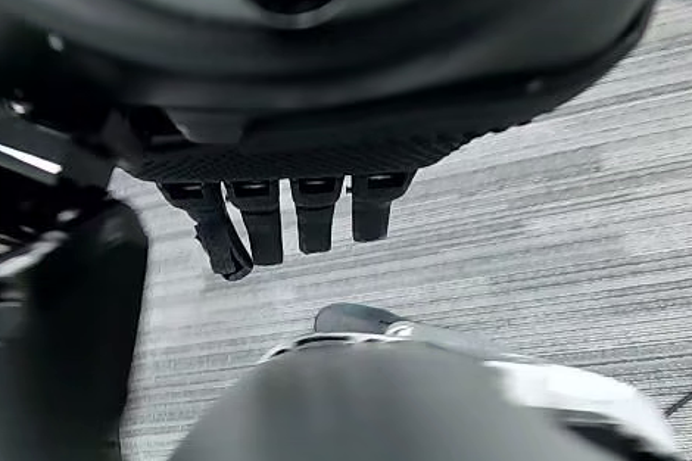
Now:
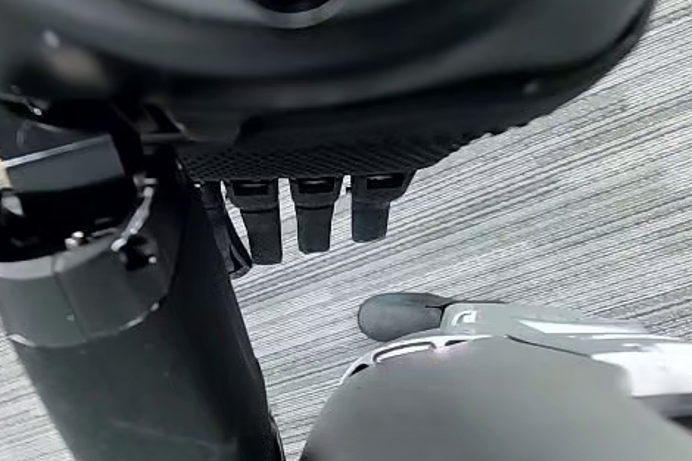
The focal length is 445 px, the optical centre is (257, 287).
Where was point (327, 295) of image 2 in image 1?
[293, 293]
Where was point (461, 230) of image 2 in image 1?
[425, 255]
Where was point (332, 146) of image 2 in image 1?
on the gripper
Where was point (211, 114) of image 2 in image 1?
on the gripper
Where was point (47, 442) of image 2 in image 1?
out of view
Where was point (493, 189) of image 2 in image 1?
[462, 222]
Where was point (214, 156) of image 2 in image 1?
on the gripper
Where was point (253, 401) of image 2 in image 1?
on the gripper
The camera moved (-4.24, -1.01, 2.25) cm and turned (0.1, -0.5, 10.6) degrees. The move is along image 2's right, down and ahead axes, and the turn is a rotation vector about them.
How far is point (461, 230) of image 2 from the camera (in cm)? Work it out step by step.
Match in image 1: (425, 255)
Lens distortion: small
Without the rotation = (425, 255) rotated by (-0.1, 0.5, -10.6) degrees = (421, 225)
Disparity in x = 421 - 461 = -40 px
Pixels from centre = 421 - 257 = 164 px
Depth = (focal length * move right - pixels from centre * move ahead) / disparity = (445 * (-4.24) - 164 * 2.25) / (-40) = (-1886.8 - 369) / (-40) = -2255.8 / (-40) = 56.4 cm
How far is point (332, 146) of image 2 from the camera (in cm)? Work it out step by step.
Match in image 1: it moves with the camera, so can't triangulate
Estimated depth: about 6.7 cm
